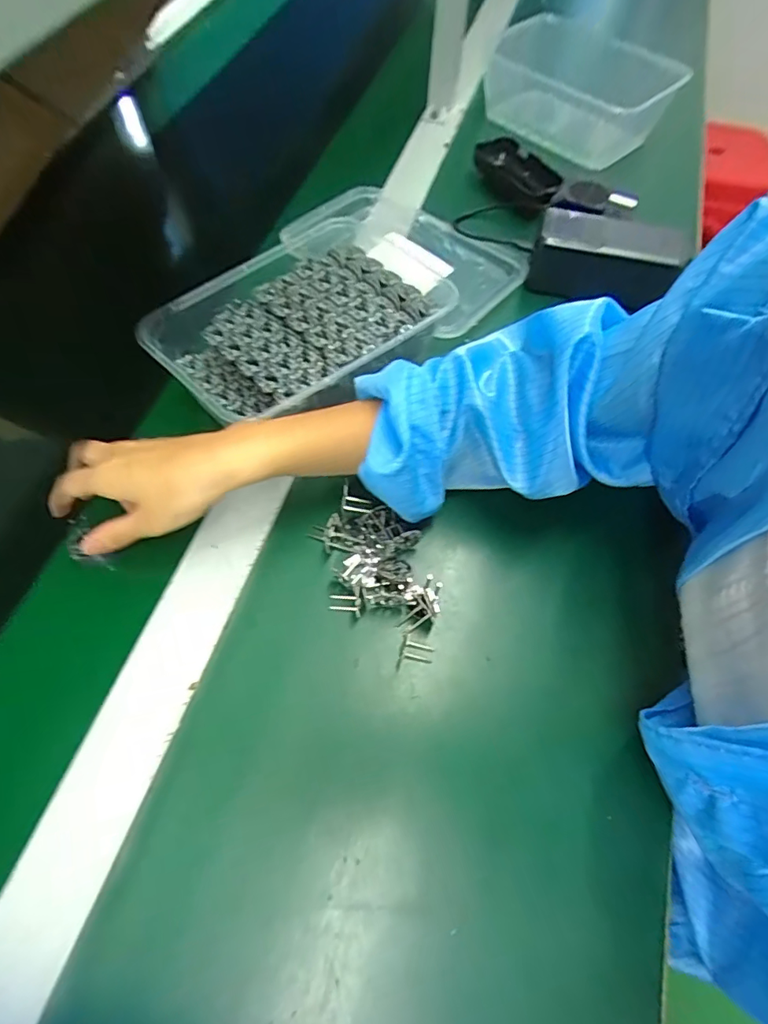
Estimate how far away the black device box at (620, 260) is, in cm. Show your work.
Edges: (534, 243), (683, 270)
Real span ≈ 14.1 cm
Apparent span = √((683 - 534)² + (270 - 243)²) = 151 px
Focal length ≈ 510 px
Depth = focal length × real span / apparent span = 510 × 14.1 / 151 = 47.6 cm
